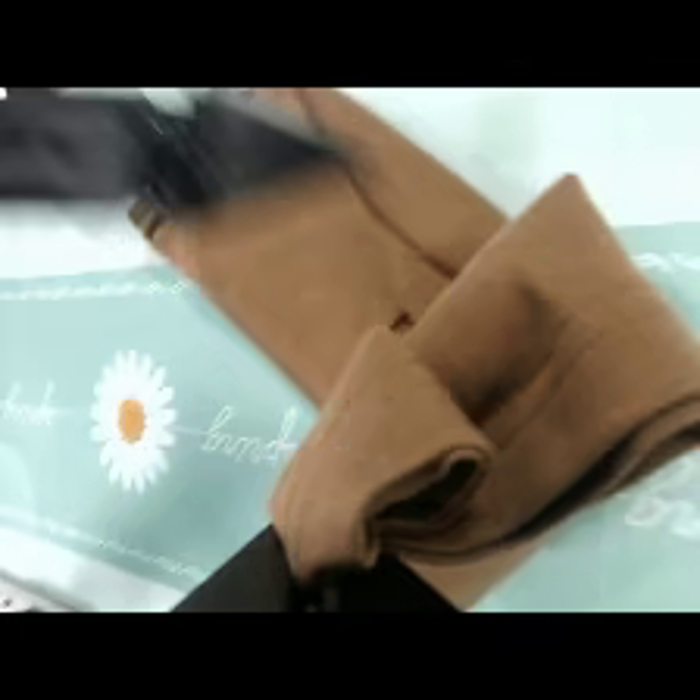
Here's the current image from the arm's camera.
### What's the range from the camera to point 129,370 (cm)? No need to be exact. Spell it out.
Sixty-three centimetres

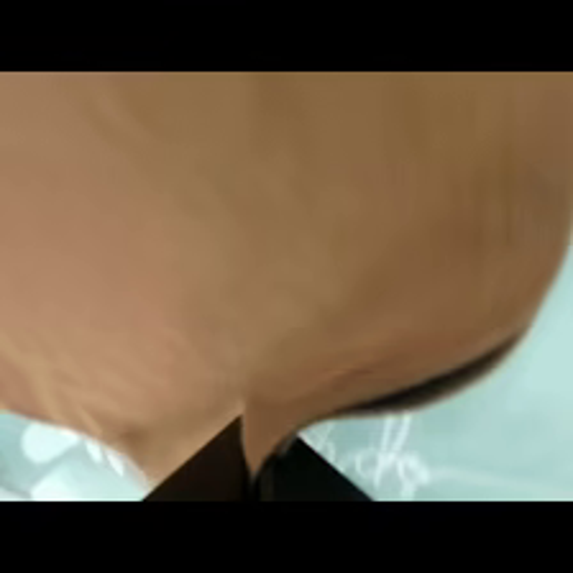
### What's the range from the camera to point 482,410 (cm)? No need to be exact. Spell it out.
Twenty centimetres

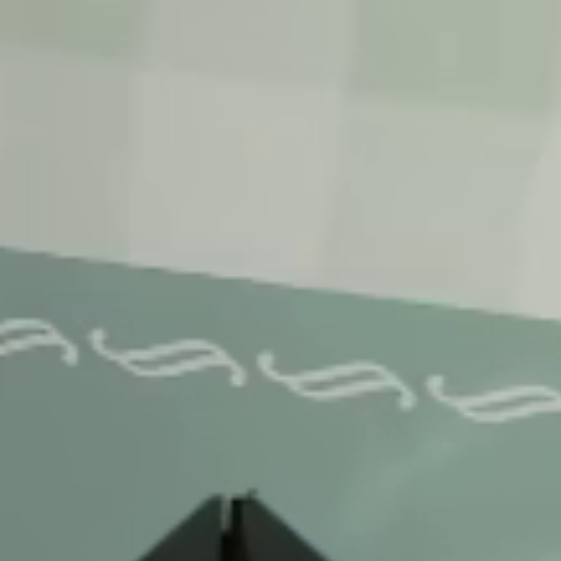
### What's the range from the camera to point 120,326 (cm)? No need to be exact. Spell it out.
Twenty-five centimetres

